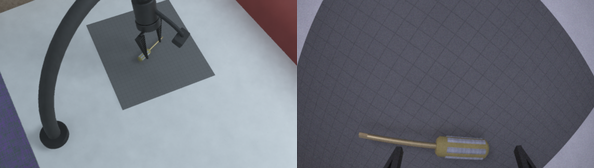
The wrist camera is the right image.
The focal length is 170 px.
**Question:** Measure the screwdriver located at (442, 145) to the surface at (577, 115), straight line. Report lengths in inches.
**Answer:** about 7.5 inches

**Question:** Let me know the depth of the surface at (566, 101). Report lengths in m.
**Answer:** about 0.177 meters

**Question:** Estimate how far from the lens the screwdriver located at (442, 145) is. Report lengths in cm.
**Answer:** about 15.7 centimeters

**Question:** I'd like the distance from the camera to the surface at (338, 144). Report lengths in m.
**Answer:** about 0.173 meters

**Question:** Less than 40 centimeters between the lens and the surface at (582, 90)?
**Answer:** yes

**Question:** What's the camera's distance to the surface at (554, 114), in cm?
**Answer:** about 18.0 centimeters

